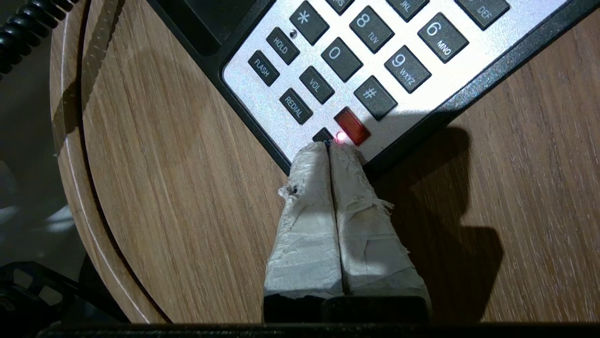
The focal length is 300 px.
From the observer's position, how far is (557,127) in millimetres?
130

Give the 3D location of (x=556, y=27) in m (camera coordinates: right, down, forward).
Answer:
(0.080, -0.045, 0.093)

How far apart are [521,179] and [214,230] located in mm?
165

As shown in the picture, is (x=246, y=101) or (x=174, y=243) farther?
(x=174, y=243)

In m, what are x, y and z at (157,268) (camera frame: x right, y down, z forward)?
(-0.096, 0.065, 0.200)

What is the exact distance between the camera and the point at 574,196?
131mm

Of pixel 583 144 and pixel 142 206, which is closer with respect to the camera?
pixel 583 144

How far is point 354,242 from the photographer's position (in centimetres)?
8.0

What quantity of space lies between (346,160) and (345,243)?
0.034 metres

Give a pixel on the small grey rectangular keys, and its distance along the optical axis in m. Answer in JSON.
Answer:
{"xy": [342, 59], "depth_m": 0.117}

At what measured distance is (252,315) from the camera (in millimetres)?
184

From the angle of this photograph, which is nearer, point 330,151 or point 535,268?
point 330,151

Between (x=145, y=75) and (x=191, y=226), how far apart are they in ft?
0.321

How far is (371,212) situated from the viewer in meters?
0.088

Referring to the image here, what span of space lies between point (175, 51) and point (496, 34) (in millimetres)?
162

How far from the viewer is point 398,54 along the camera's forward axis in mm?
109

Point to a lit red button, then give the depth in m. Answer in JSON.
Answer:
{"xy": [351, 126], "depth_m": 0.121}

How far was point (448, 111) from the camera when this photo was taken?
10.8cm

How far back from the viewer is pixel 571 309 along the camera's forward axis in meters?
0.138
